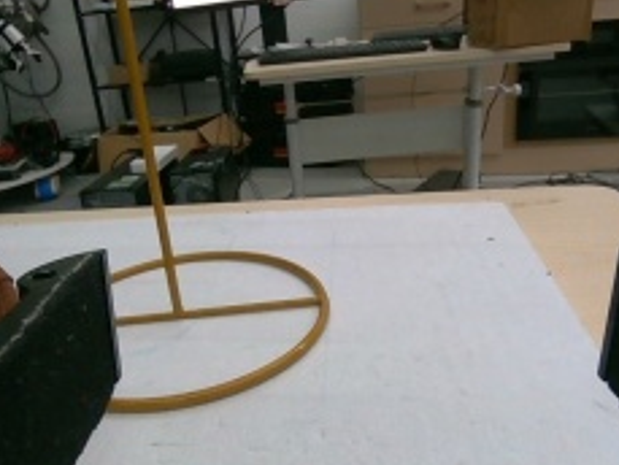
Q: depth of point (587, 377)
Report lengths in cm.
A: Its depth is about 24.5 cm.
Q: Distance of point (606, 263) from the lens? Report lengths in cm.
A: It's 37.1 cm away.
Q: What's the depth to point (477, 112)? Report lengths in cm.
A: Close to 187.0 cm.
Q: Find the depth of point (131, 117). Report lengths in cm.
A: The depth is 331.5 cm.
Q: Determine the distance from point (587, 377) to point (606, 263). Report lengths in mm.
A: That's roughly 150 mm.
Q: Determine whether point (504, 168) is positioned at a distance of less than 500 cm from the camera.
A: yes
